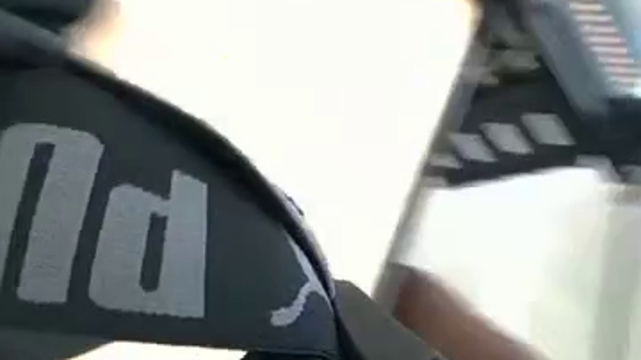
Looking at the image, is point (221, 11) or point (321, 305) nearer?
point (321, 305)

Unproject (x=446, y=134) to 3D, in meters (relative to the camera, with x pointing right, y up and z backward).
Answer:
(0.095, 0.034, -0.459)

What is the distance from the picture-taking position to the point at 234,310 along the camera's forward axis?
0.279 ft

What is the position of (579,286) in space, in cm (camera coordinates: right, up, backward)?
(91.8, -38.1, -213.7)

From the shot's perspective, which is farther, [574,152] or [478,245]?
[478,245]

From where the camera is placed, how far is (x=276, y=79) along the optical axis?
13.46 inches

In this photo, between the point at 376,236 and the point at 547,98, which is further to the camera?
the point at 547,98

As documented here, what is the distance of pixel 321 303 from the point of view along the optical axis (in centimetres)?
9.1

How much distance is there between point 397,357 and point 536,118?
613 millimetres

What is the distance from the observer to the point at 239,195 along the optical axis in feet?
0.333

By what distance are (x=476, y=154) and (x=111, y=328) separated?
662 mm

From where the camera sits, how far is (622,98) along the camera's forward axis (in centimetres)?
64.5

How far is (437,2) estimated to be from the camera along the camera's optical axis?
479mm

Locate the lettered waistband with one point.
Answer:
(27, 236)

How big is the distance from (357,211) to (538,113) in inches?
13.53

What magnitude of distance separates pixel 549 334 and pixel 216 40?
189.3 cm

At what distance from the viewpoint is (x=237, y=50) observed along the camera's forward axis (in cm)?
32.4

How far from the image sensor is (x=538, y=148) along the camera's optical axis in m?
0.676
